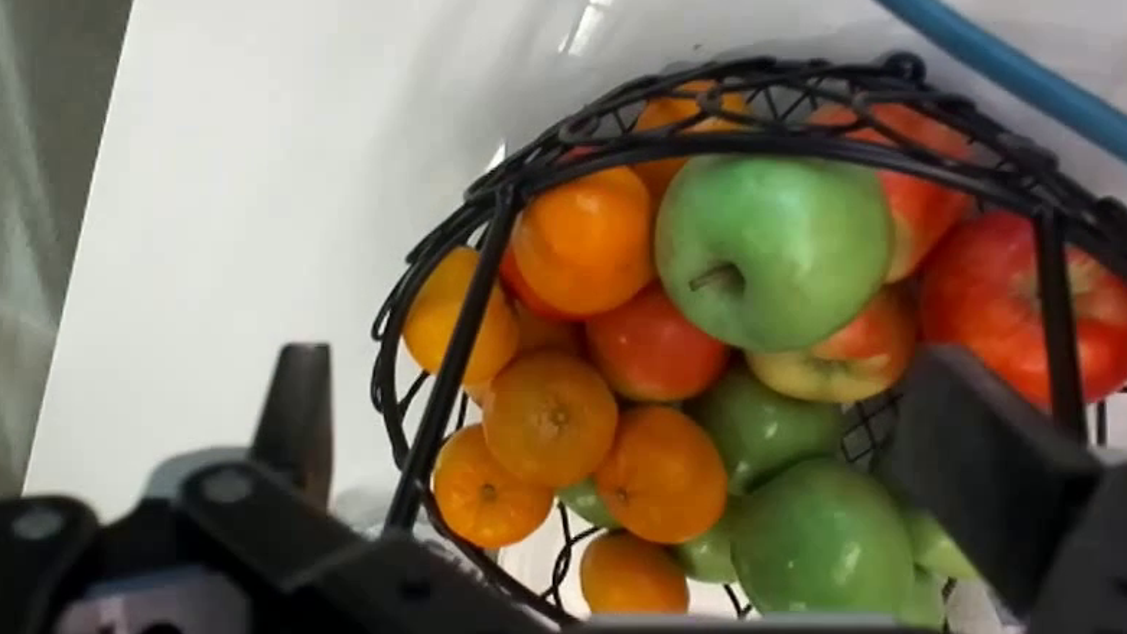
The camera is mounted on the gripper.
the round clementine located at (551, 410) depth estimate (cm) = 41.9
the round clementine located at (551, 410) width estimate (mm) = 52
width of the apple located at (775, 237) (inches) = 2.8
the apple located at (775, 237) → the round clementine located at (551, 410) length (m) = 0.135
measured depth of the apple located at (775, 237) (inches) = 12.3
